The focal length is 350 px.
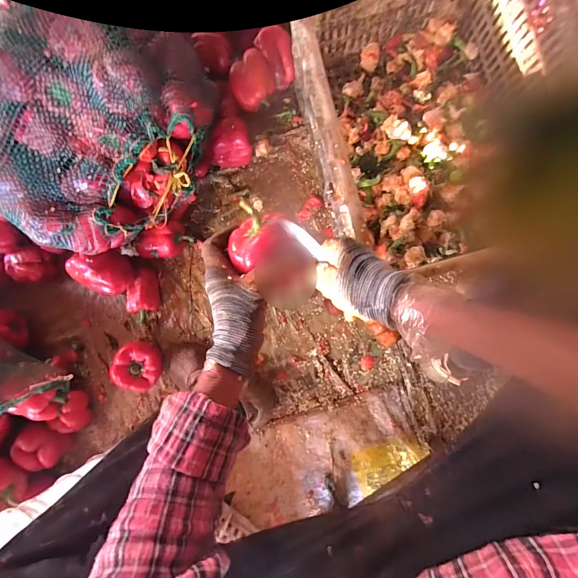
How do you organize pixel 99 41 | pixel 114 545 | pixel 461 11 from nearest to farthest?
pixel 114 545 < pixel 99 41 < pixel 461 11

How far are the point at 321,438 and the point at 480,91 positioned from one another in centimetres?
75.5

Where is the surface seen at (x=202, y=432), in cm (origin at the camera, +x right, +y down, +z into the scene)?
(-7.4, 12.5, 29.9)

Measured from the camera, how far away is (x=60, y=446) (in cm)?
75.4

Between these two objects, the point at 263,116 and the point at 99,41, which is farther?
the point at 263,116

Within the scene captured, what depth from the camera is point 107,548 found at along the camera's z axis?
10.40 inches

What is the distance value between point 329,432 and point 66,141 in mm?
739

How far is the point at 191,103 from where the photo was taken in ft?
1.95

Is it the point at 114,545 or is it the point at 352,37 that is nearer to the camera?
the point at 114,545

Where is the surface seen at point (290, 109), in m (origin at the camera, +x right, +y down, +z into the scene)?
(0.003, -0.396, 0.765)

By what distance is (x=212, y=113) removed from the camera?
2.181 ft

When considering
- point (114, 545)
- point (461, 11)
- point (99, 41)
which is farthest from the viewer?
point (461, 11)

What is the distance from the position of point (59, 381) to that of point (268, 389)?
41.8 cm

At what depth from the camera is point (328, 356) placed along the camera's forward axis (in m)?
0.75

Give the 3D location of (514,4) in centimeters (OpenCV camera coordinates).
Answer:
(35.0, -44.1, 53.6)

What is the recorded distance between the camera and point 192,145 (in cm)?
63.8

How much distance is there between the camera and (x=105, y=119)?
1.870 feet

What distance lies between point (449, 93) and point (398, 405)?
2.047 ft

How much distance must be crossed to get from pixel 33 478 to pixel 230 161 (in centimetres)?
80.1

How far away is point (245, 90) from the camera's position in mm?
716

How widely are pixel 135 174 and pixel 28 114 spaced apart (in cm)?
17.3

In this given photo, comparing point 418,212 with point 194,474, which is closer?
point 194,474

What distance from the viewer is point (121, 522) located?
0.27m
